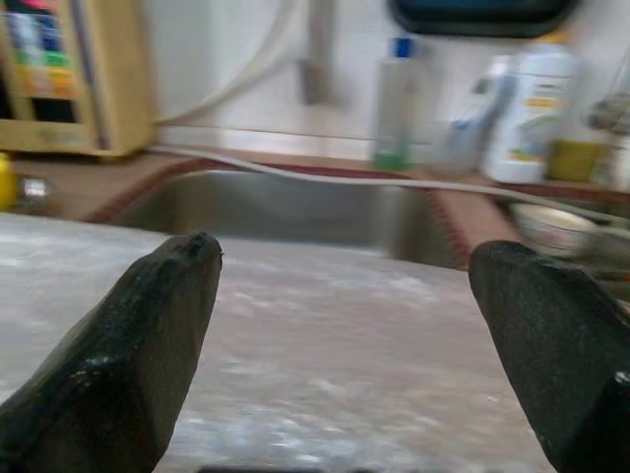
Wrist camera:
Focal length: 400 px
How big is the depth gap between the point at column 20, row 110 and the point at column 75, row 246, in centimeters? Roughly is fine. Just the number.
26
How far is the point at column 154, row 334 from where the picture was taken, in centimeters? Roughly is fine. Just the number.
6
Which is closer: the point at column 298, row 272, the point at column 320, row 121?
point at column 298, row 272
What is the distance between the point at column 298, row 272 and the point at column 320, row 121, measured point to point, in centimeters? Roughly is fine. Just the number.
45
I'd like the distance from the camera to the point at column 417, row 138. (Unit: centimeters) Roughly is fine. Just the number.
68
What distance separates the point at column 257, row 101 from the camera, in centimeters? Roughly is fine. Just the number.
69
What is the distance between the point at column 154, row 334 and the point at column 75, row 246, measured point to point, in centimeters? Roughly is fine. Just the number.
28
